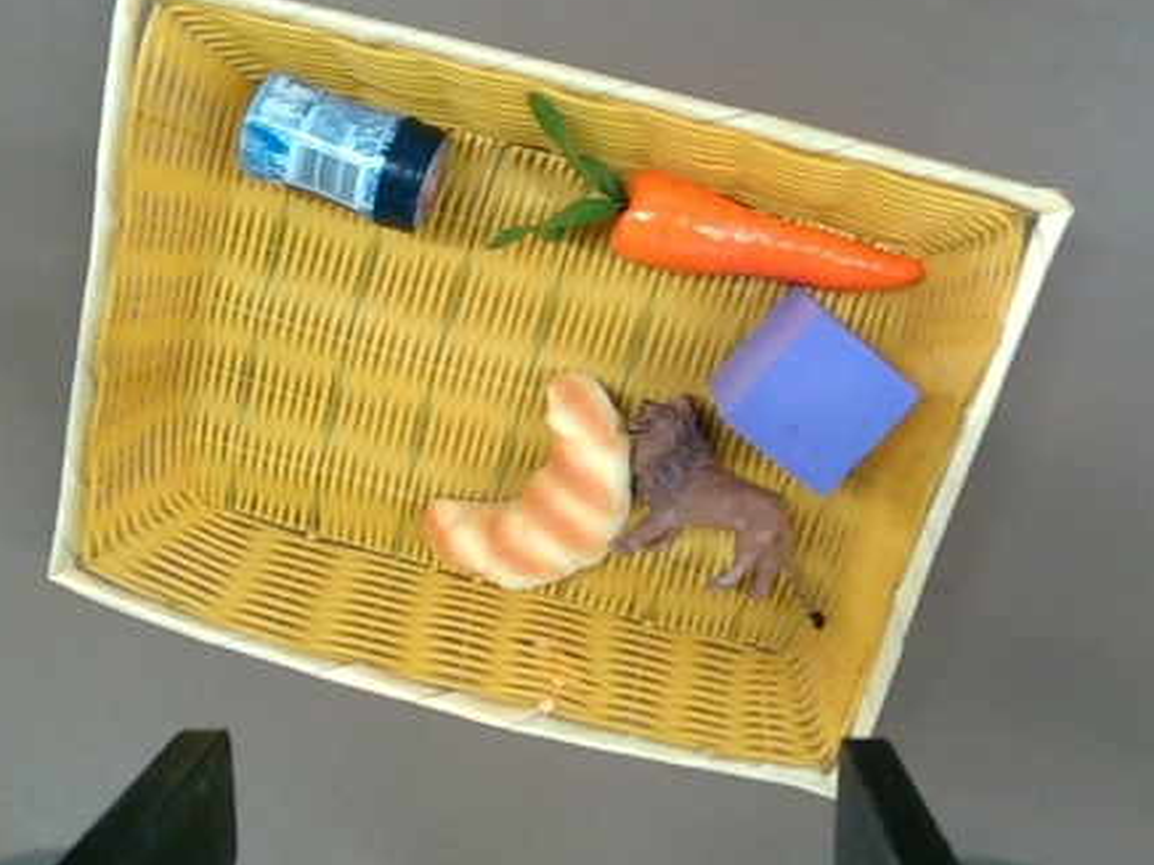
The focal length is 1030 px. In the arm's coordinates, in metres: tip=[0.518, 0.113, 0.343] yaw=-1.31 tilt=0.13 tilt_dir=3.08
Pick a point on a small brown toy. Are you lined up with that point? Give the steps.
Small brown toy: pixel (688, 489)
Spot straight below the gripper: (613, 344)
Gap right in the picture ≈ 0.035 m
Gap up in the picture ≈ -0.062 m
Picture right, in the arm's axes = (cos(yaw), sin(yaw)) = (cos(-1.31), sin(-1.31)) = (0.258, -0.966)
Picture up, in the arm's axes = (-sin(yaw), cos(yaw)) = (0.966, 0.258)
Move = gap right × picture right + gap up × picture up = 0.035 × (0.258, -0.966) + (-0.062) × (0.966, 0.258) = (-0.051, -0.050) m
New position = tip + move = (0.518, 0.113) + (-0.051, -0.050) = (0.467, 0.063) m
Length of the move = √((-0.051)² + (-0.050)²) = 0.071 m
Lined up (within 0.02 m)? 0.071 ≥ 0.02, so no
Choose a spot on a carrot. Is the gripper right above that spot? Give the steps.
Carrot: pixel (675, 224)
Spot straight below the gripper: (613, 344)
Gap right in the picture ≈ 0.027 m
Gap up in the picture ≈ 0.060 m
Picture right, in the arm's axes = (cos(yaw), sin(yaw)) = (cos(-1.31), sin(-1.31)) = (0.258, -0.966)
Picture up, in the arm's axes = (-sin(yaw), cos(yaw)) = (0.966, 0.258)
Move = gap right × picture right + gap up × picture up = 0.027 × (0.258, -0.966) + 0.060 × (0.966, 0.258) = (0.065, -0.011) m
New position = tip + move = (0.518, 0.113) + (0.065, -0.011) = (0.583, 0.102) m
Length of the move = √(0.065² + (-0.011)²) = 0.066 m
Lined up (within 0.02 m)? 0.066 ≥ 0.02, so no
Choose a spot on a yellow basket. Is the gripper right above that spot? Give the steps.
Yellow basket: pixel (303, 370)
Spot straight below the gripper: (613, 344)
Gap right in the picture ≈ -0.151 m
Gap up in the picture ≈ -0.012 m
Picture right, in the arm's axes = (cos(yaw), sin(yaw)) = (cos(-1.31), sin(-1.31)) = (0.258, -0.966)
Picture up, in the arm's axes = (-sin(yaw), cos(yaw)) = (0.966, 0.258)
Move = gap right × picture right + gap up × picture up = -0.151 × (0.258, -0.966) + (-0.012) × (0.966, 0.258) = (-0.051, 0.143) m
New position = tip + move = (0.518, 0.113) + (-0.051, 0.143) = (0.467, 0.256) m
Length of the move = √((-0.051)² + 0.143²) = 0.152 m
Lined up (within 0.02 m)? 0.152 ≥ 0.02, so no
